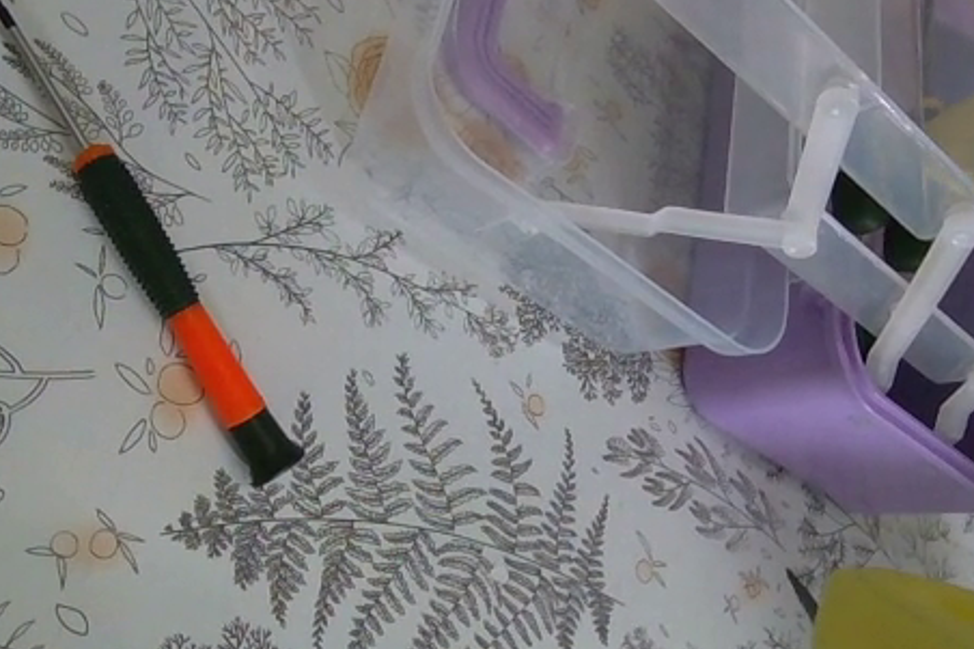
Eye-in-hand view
Is the slim black-and-orange screwdriver @ <169, 311>'s center x pixel coordinate greater than the purple handle @ <483, 11>'s? Format: JSON
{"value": "no"}
From the camera's view, can you rule out the slim black-and-orange screwdriver @ <169, 311> being to the left of the purple handle @ <483, 11>? Format: JSON
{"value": "no"}
If the picture were mirrored top-to-bottom, would the purple handle @ <483, 11> then sit nearer the top edge than the slim black-and-orange screwdriver @ <169, 311>? Format: JSON
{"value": "no"}
If an ultrasonic sensor beside the lens pinged both, which echo would return first: the purple handle @ <483, 11> or the slim black-and-orange screwdriver @ <169, 311>? Format: JSON
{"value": "the slim black-and-orange screwdriver"}
Were the photo printed and hung upside down on a wall, which of the purple handle @ <483, 11> or the slim black-and-orange screwdriver @ <169, 311> would be seen nearer the floor? Format: JSON
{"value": "the purple handle"}
If a ripple spread out evenly in all directions from the camera, which object would it pass second, the purple handle @ <483, 11> or the slim black-and-orange screwdriver @ <169, 311>? Format: JSON
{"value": "the purple handle"}
